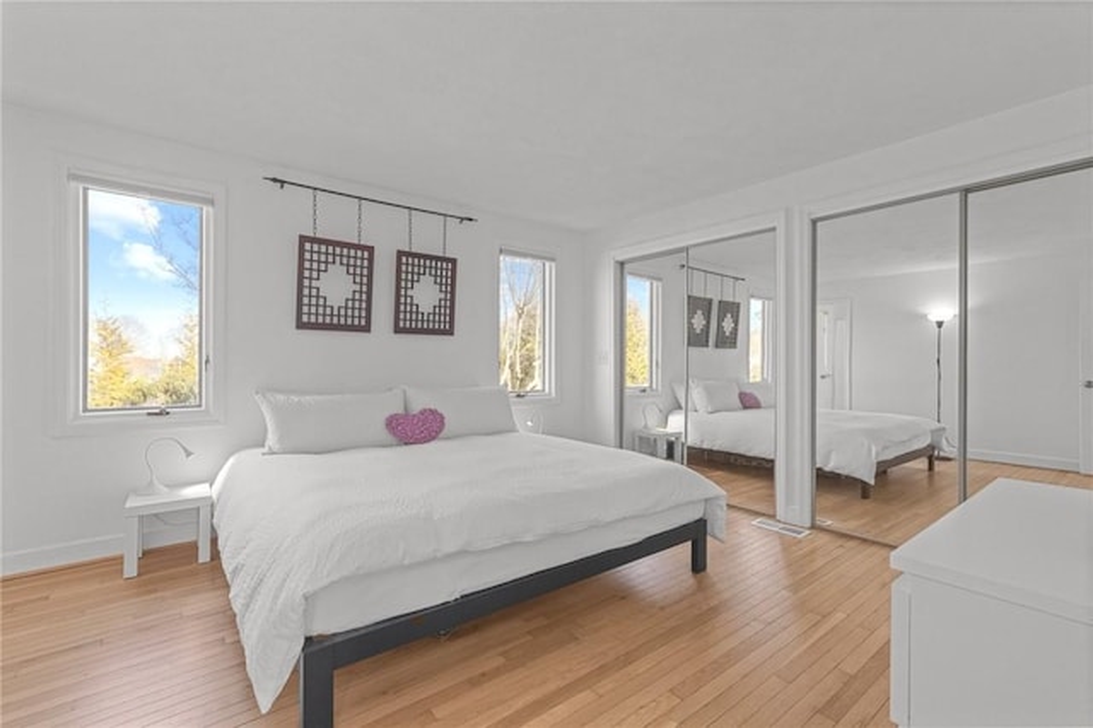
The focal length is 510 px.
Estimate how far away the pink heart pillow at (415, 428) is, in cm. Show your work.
Endpoints: (386, 430), (445, 420)
Actual size: about 39.9 cm
Apparent size = sqrt((445 - 386)^2 + (430 - 420)^2) = 60 px
Distance = focal length * actual size / apparent size = 510 * 39.9 / 60 = 339.1 cm
